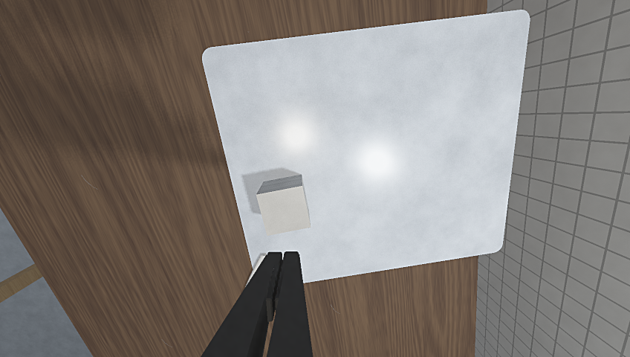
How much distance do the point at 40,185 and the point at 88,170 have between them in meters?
0.052

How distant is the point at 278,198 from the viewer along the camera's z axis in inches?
7.88

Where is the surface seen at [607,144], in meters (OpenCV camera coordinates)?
(0.471, -0.054, 0.351)

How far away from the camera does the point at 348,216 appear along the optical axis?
25.7 centimetres

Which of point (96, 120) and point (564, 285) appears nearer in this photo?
point (96, 120)

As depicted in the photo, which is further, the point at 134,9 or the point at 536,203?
the point at 536,203

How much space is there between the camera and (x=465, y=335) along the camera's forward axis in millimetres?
323

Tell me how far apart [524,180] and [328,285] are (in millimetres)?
528

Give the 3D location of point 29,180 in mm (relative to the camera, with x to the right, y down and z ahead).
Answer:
(-290, 2, 222)

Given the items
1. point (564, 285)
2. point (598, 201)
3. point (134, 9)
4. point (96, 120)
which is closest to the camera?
point (134, 9)

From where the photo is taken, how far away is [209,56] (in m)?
0.203

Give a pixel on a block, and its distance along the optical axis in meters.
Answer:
[284,204], 0.202 meters

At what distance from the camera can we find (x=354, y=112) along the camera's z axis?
0.742 feet

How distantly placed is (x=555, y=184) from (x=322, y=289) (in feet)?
1.685

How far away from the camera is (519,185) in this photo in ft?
1.681

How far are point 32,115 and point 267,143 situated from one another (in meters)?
0.220

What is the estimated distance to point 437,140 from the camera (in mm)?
240

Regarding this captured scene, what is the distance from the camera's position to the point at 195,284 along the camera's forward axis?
26.7cm
